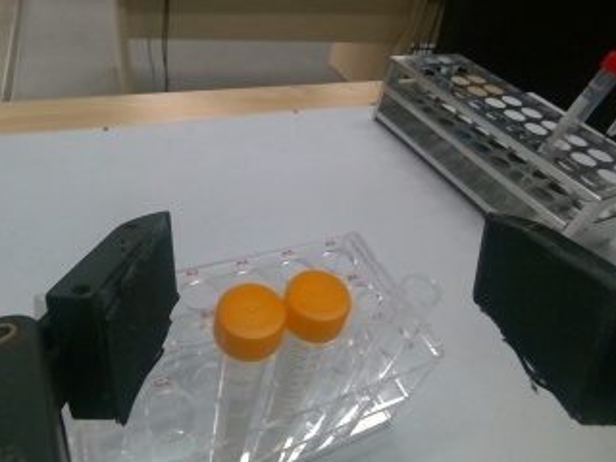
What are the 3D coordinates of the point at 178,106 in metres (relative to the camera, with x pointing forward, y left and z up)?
(0.469, 0.149, 0.142)

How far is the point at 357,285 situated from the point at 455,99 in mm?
260

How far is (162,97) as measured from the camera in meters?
0.477

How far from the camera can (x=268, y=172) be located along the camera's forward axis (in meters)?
0.377

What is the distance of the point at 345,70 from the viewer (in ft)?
7.610

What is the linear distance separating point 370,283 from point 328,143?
0.829 ft

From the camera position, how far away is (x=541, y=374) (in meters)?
0.082

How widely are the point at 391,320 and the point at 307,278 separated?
0.074 metres

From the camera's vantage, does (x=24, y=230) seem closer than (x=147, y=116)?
Yes

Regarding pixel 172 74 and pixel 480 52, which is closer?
pixel 480 52

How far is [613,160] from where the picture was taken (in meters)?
0.346

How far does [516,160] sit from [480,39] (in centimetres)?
117.3

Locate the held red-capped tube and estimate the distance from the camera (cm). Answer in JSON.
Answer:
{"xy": [591, 91], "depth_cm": 35.8}

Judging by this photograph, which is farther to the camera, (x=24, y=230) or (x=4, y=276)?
(x=24, y=230)

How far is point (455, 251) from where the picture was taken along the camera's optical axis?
0.345 m

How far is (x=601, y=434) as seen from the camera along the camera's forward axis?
0.250 m

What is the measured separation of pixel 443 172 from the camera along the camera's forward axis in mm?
409

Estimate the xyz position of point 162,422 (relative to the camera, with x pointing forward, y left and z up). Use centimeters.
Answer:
(14.1, 5.0, -6.6)
